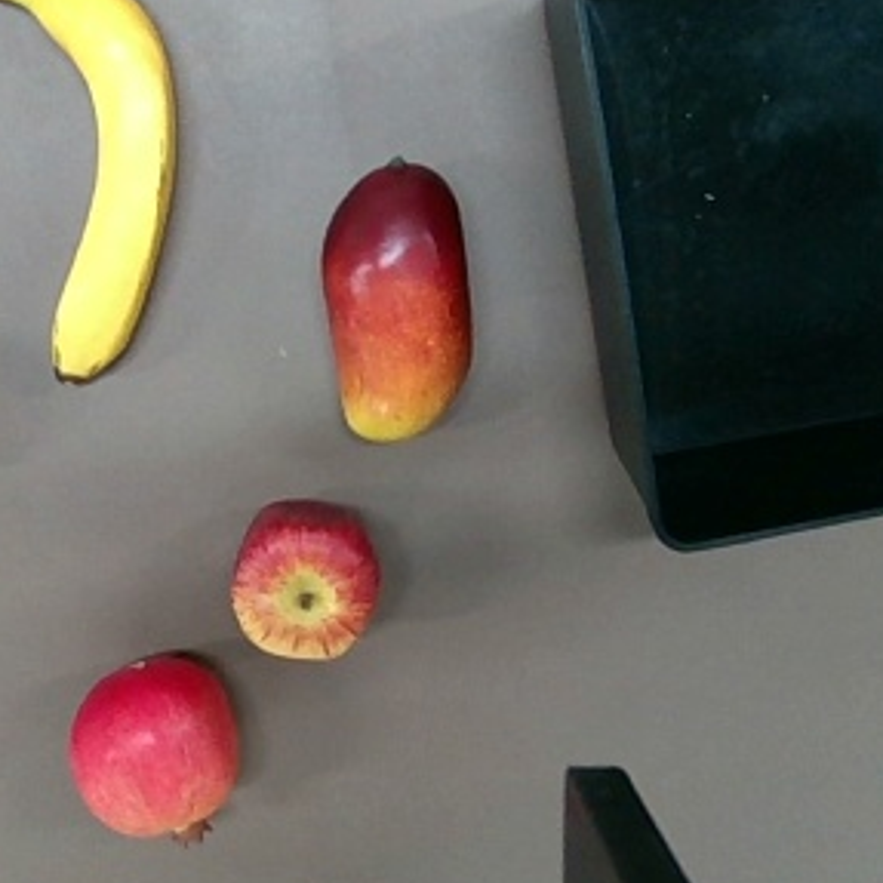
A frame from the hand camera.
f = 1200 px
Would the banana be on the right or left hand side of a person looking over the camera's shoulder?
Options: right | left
left
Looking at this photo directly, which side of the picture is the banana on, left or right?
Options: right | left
left
